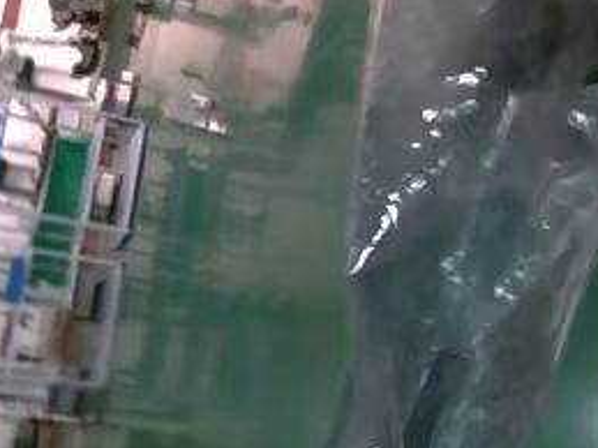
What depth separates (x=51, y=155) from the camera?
21.215ft

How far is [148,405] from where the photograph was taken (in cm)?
545.1

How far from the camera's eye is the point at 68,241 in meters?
6.55

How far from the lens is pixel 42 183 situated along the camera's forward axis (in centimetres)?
641.4

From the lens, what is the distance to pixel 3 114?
6605mm

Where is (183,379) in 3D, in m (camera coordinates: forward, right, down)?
(4.886, -0.606, 0.827)

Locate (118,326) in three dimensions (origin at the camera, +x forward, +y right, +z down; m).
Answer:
(6.603, -1.278, 0.733)

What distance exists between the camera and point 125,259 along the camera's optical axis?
6.64 meters

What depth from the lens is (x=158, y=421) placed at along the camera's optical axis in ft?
16.93

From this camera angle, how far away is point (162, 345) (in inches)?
212.21

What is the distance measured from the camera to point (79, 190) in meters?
6.47
